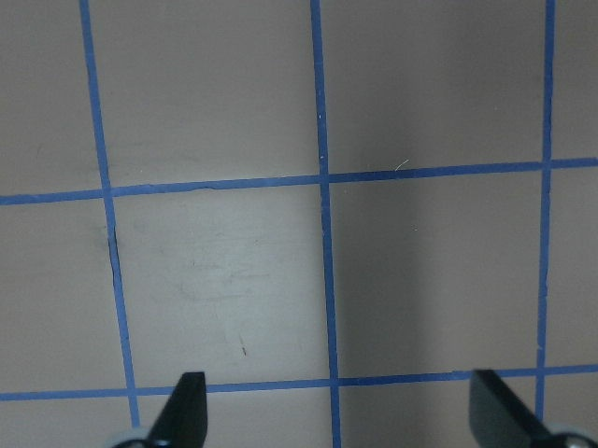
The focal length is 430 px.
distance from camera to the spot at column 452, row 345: 49.6 cm.
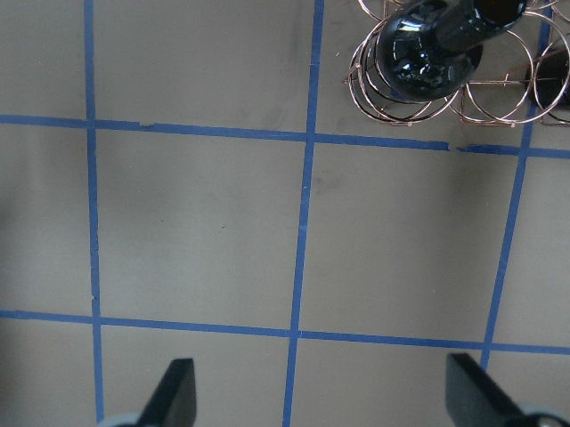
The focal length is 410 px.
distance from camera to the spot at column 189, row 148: 45.9 cm.
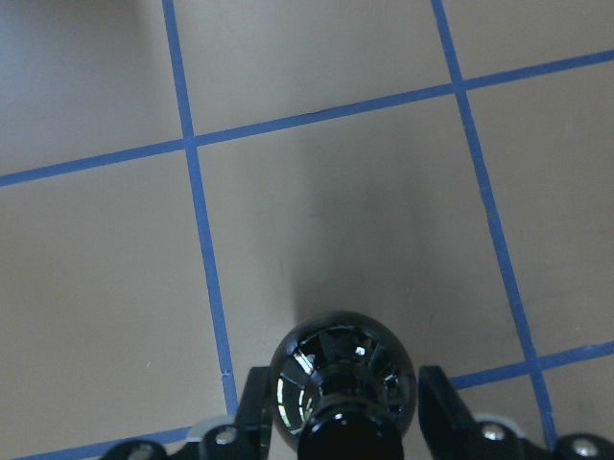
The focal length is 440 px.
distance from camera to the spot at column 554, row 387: 34.9 cm.
